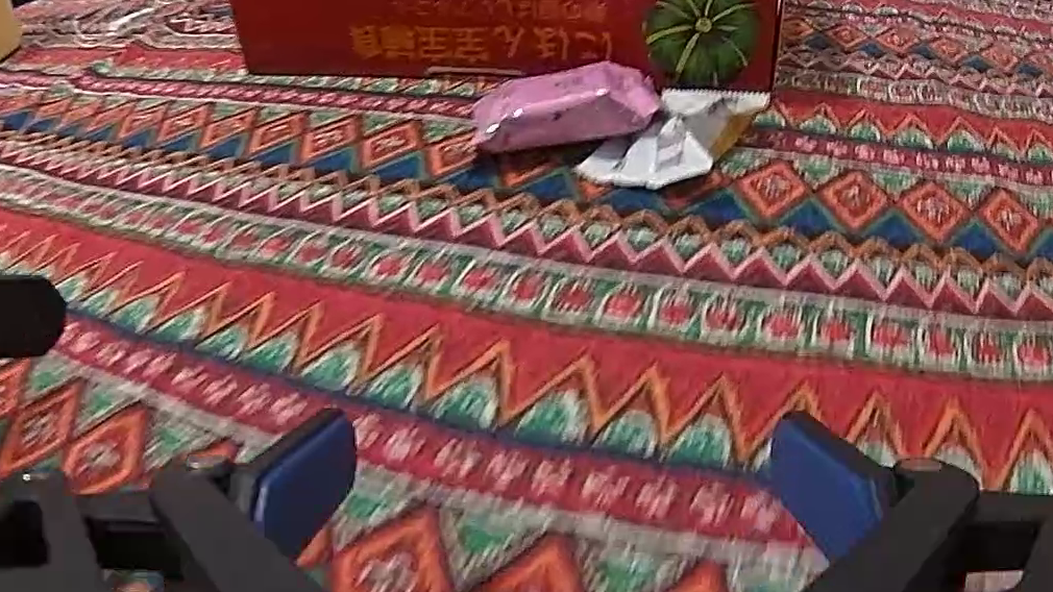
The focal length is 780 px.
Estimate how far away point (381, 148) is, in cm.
35.9
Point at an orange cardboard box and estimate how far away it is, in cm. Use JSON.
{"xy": [706, 30], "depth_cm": 36.7}
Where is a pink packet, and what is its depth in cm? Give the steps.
Location: (595, 101)
Endpoints: (474, 127), (654, 90)
Apparent span = √((654 - 474)² + (127 - 90)²) = 184 px
True span ≈ 8.0 cm
Depth = focal length · true span / apparent span = 780 · 8.0 / 184 = 33.9 cm
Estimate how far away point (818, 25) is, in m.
0.48
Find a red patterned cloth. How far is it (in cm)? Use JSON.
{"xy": [926, 256], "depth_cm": 27.2}
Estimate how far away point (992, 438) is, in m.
0.20
